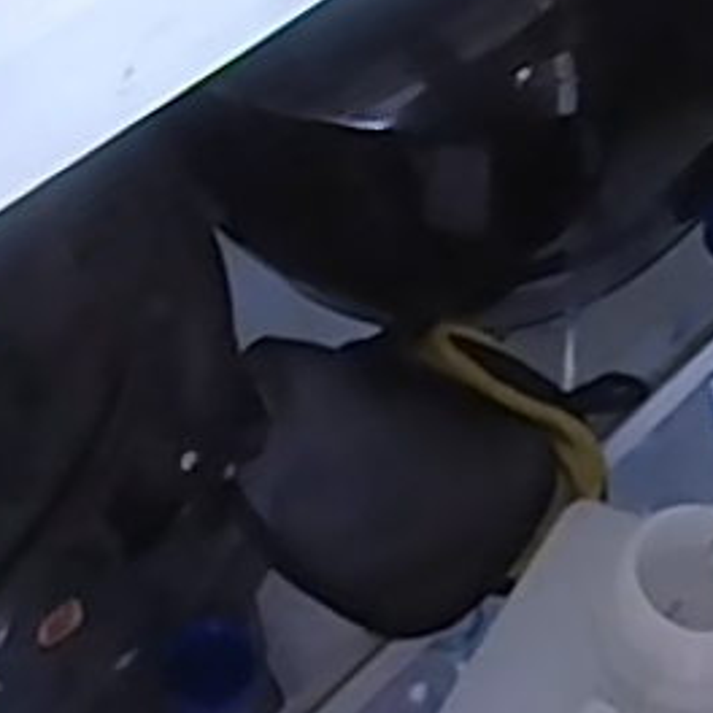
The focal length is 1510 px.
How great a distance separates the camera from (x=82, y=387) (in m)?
0.421

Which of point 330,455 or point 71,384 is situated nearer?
point 71,384

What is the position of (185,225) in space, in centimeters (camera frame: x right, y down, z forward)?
(-5.5, -4.2, 48.5)

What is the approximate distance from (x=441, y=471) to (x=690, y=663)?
0.917 feet

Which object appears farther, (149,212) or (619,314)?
(619,314)

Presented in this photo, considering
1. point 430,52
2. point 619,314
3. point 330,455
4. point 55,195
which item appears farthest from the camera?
point 619,314

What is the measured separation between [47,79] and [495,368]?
37.4 cm

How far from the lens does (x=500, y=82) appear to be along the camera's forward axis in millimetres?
524

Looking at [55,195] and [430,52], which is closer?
[55,195]

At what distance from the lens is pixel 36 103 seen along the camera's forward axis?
0.733 ft

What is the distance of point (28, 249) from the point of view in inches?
16.04

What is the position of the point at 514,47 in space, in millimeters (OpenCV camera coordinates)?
(56, -110, 526)

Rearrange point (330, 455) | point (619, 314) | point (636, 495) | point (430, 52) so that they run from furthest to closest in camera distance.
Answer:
1. point (636, 495)
2. point (619, 314)
3. point (330, 455)
4. point (430, 52)

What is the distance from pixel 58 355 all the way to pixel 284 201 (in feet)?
0.530

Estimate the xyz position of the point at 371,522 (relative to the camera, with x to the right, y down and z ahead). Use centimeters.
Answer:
(0.6, 5.9, 55.1)

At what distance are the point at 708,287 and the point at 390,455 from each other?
0.234 m

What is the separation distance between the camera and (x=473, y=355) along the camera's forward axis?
1.901ft

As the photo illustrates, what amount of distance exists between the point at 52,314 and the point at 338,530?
0.560ft

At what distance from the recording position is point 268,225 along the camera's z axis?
22.04 inches

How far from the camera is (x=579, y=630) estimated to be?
0.963ft

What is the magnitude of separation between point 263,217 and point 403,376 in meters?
0.079

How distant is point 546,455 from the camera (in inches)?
22.26

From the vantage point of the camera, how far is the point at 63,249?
41.6cm
